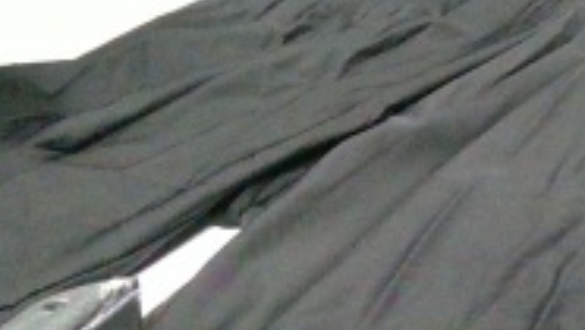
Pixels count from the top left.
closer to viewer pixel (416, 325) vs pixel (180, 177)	Pixel (416, 325)
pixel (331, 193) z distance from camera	22.5 centimeters
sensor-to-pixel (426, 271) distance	19.2 centimeters
